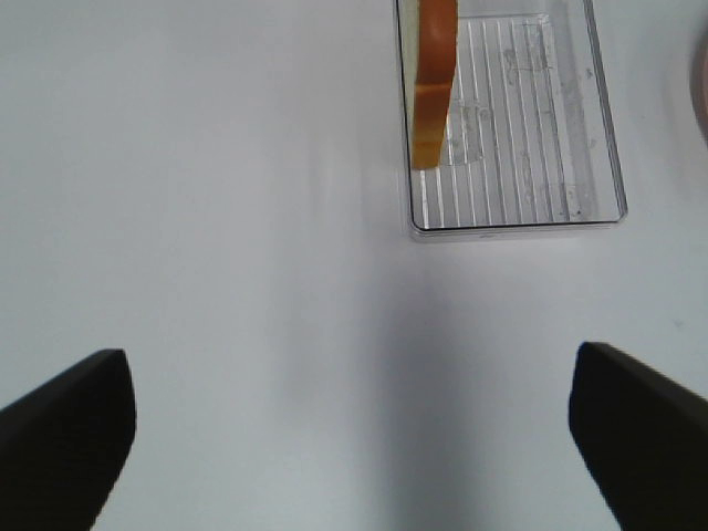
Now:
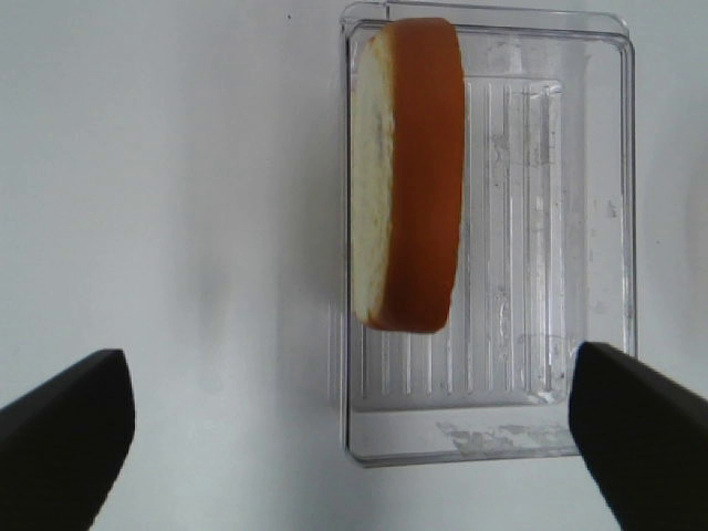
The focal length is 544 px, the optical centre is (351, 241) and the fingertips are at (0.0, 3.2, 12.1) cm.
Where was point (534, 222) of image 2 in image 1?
[543, 107]
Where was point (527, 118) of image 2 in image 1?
[527, 40]
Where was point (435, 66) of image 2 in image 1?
out of view
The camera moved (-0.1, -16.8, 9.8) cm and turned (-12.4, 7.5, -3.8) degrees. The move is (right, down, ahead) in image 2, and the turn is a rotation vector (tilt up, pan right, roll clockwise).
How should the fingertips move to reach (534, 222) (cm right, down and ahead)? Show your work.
In image 1: (543, 107)
Lens distortion: small
Corrected for the turn = (543, 107) rotated by (12.4, -7.5, 3.8) degrees = (490, -7)
Disparity in y = -7 − 222 = -229 px
Pixels from centre = -7 − 241 = -248 px
Depth = (focal length × move down − pixels from centre × move ahead) / disparity = (544 × (-16.8) − (-248) × 9.8) / (-229) = (-9139.2 − (-2430.4)) / (-229) = -6708.8 / (-229) = 29.3 cm
Right of the camera = (x − centre x) × depth / focal length = (534 − 351) × 29.3 / 544 = 9.9 cm
Down from the camera = (y − centre y) × depth / focal length = (222 − 241) × 29.3 / 544 = -1.0 cm
Offset = (right, down, depth) − fingertips = (9.9, -1.0, 29.3) − (0.0, 3.2, 12.1) = (9.9, -4.2, 17.2) cm
Between the fingers? no
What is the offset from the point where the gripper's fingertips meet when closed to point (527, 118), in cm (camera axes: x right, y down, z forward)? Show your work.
In image 1: (527, 40)
Lens distortion: small
Corrected for the turn = (527, 40) rotated by (12.4, -7.5, 3.8) degrees = (483, -86)
Disparity in y = -86 − 118 = -204 px
Pixels from centre = -86 − 241 = -327 px
Depth = (focal length × move down − pixels from centre × move ahead) / disparity = (544 × (-16.8) − (-327) × 9.8) / (-204) = (-9139.2 − (-3204.6)) / (-204) = -5934.6 / (-204) = 29.1 cm
Right of the camera = (x − centre x) × depth / focal length = (527 − 351) × 29.1 / 544 = 9.4 cm
Down from the camera = (y − centre y) × depth / focal length = (118 − 241) × 29.1 / 544 = -6.6 cm
Offset = (right, down, depth) − fingertips = (9.4, -6.6, 29.1) − (0.0, 3.2, 12.1) = (9.4, -9.8, 17.0) cm
Between the fingers? no
